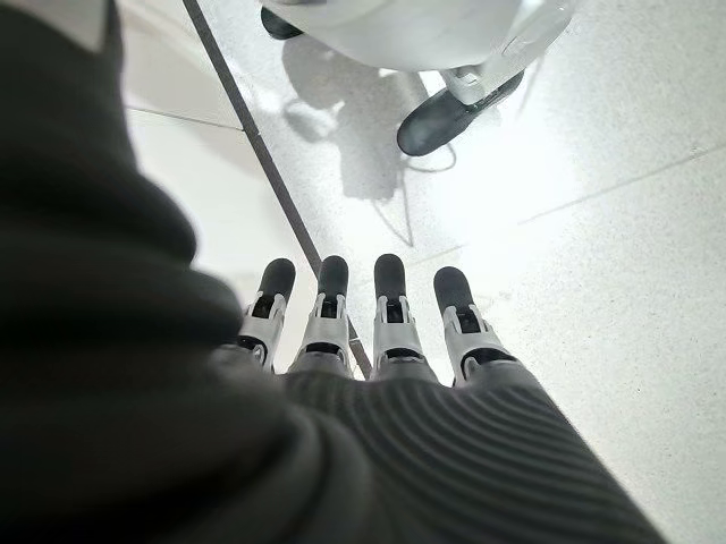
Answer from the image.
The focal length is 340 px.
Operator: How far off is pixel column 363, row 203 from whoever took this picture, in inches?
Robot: 21.0 inches.
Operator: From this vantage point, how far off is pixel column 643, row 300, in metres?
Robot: It's 0.478 metres away.
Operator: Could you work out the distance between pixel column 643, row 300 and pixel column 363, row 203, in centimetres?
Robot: ~42.8 centimetres
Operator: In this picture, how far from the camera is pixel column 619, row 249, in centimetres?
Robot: 47.3 centimetres or so.
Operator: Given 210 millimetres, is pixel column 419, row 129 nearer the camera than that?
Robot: no
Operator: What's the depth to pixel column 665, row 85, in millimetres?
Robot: Estimated at 411 millimetres.
